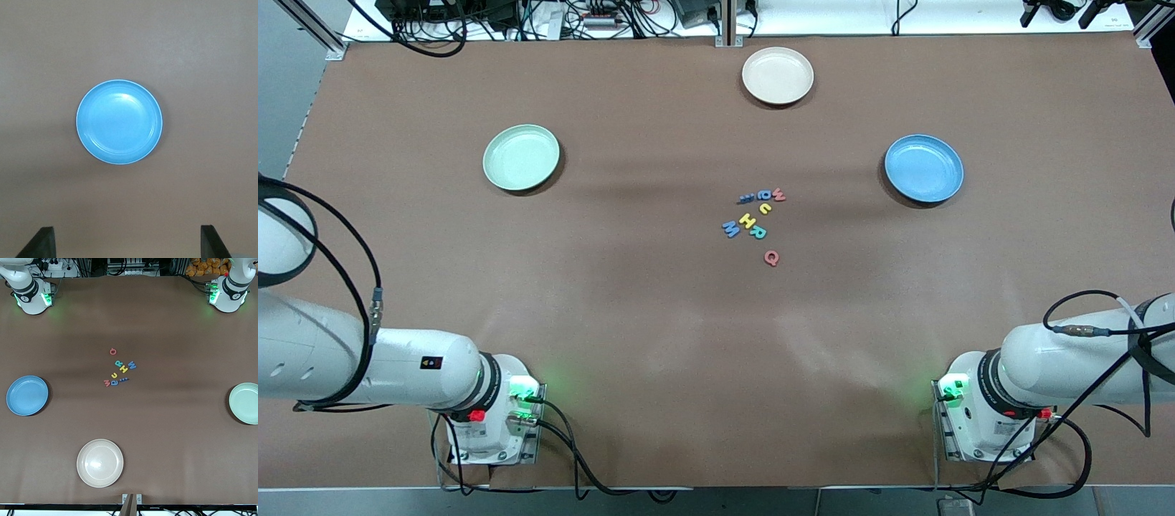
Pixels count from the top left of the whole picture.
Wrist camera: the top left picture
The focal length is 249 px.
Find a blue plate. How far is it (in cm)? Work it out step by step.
Pixel: (119, 122)
Endpoints: (89, 91), (150, 152)
Apparent span = √((150 − 89)² + (152 − 91)²) = 86 px
True span ≈ 19.8 cm
Depth = focal length × true span ÷ apparent span = 249 × 19.8 ÷ 86 = 57.3 cm
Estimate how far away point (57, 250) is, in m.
0.670
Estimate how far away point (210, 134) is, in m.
0.604
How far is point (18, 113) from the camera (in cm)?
58.4
